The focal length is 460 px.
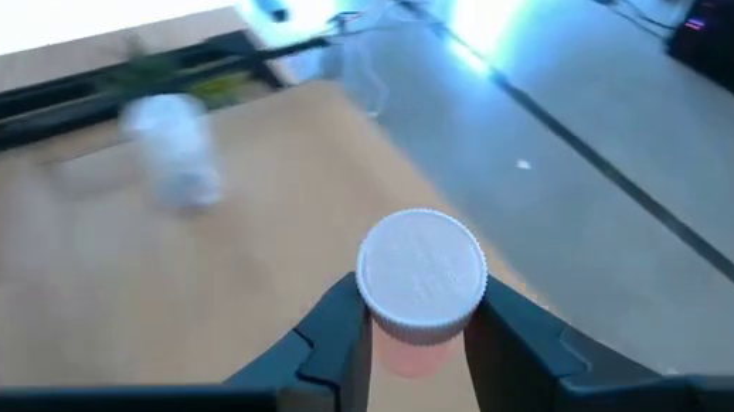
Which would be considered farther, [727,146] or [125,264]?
[727,146]

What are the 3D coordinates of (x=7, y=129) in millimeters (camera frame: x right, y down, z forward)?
(-375, -80, 484)

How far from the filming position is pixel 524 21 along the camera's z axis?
243.7 cm

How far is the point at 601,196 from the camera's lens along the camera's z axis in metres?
1.670

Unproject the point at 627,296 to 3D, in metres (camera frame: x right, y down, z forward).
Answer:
(0.811, 0.283, 1.403)

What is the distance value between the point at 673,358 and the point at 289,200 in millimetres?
1430

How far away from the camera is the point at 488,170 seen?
5.617 feet

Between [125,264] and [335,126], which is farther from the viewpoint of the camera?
[335,126]

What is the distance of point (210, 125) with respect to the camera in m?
0.321

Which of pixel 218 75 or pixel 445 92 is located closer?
pixel 218 75

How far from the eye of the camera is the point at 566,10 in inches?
99.91

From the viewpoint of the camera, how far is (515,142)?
1.829m

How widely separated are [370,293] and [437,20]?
2511 millimetres

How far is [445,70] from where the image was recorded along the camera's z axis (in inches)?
82.97

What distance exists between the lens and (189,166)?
0.250 meters

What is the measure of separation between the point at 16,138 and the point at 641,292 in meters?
1.579

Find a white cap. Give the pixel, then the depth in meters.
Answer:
(421, 275), 0.089 meters

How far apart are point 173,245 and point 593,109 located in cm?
210.8
